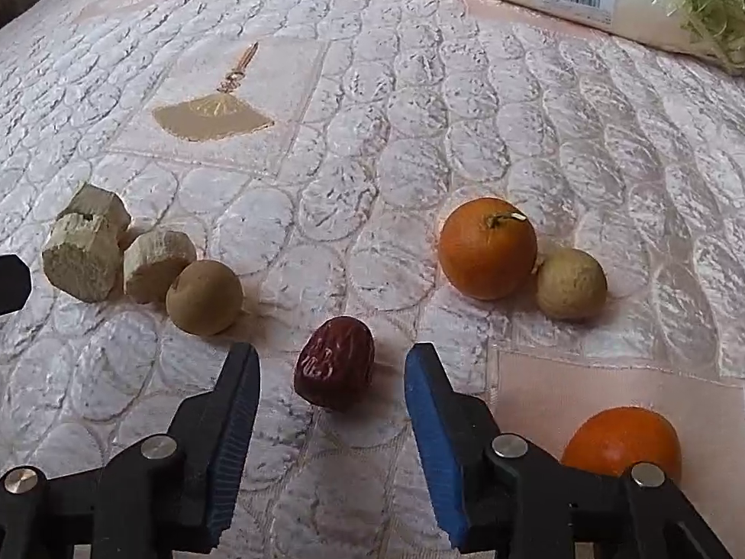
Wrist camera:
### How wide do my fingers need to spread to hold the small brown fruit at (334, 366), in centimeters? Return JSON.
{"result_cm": 2.0}

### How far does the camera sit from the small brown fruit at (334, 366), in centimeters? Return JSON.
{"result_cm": 12.5}

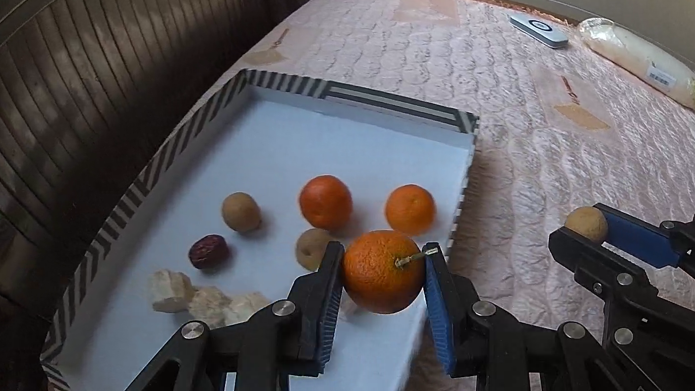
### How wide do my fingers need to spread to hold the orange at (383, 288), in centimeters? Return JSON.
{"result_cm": 2.9}

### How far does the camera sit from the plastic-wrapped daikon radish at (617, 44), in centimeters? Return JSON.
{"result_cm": 34.7}

